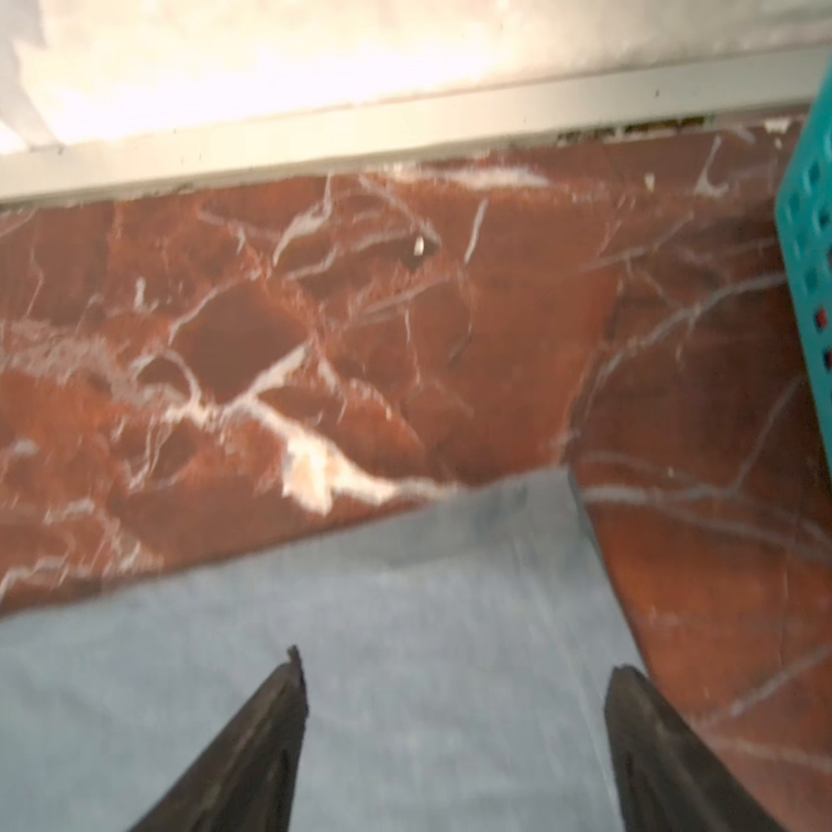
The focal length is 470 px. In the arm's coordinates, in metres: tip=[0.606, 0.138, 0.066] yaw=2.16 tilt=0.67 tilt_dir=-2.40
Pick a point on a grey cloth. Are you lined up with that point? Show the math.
Grey cloth: at (39, 720)
Spot straight below the gripper: (464, 629)
Offset right in the picture ≈ -0.138 m
Offset up in the picture ≈ -0.029 m
Picture right, in the arm's axes = (cos(yaw), sin(yaw)) = (cos(2.16), sin(2.16)) = (-0.556, 0.831)
Picture up, in the arm's axes = (-sin(yaw), cos(yaw)) = (-0.831, -0.556)
Move = offset right × picture right + offset up × picture up = -0.138 × (-0.556, 0.831) + (-0.029) × (-0.831, -0.556) = (0.101, -0.099) m
New position = tip + move = (0.606, 0.138) + (0.101, -0.099) = (0.707, 0.039) m
Length of the move = √(0.101² + (-0.099)²) = 0.141 m
Lined up (within 0.02 m)? 0.141 ≥ 0.02, so no
